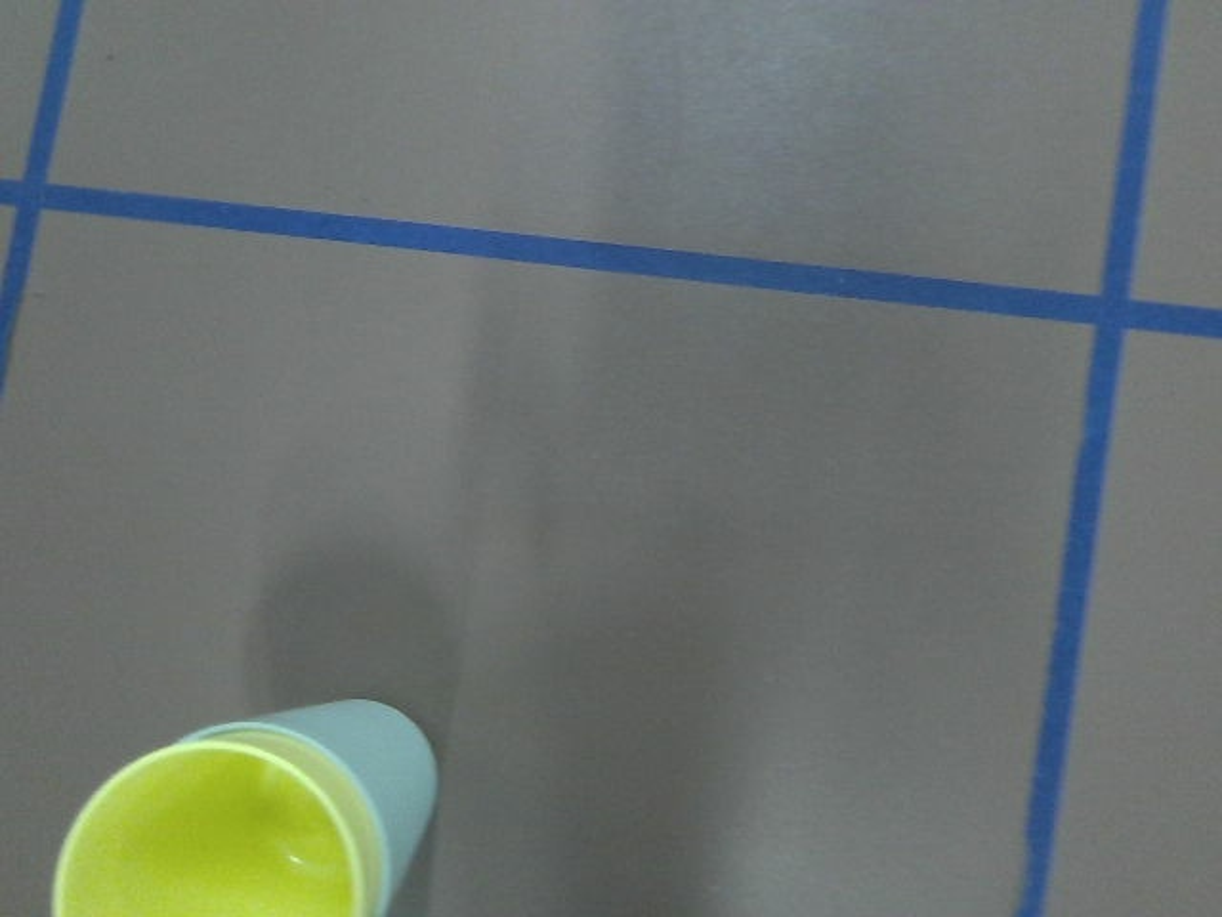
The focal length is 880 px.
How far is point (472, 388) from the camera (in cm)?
32.5
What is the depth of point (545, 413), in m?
0.324
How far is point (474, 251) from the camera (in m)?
0.328
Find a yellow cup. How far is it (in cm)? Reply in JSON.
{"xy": [205, 830], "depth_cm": 27.0}
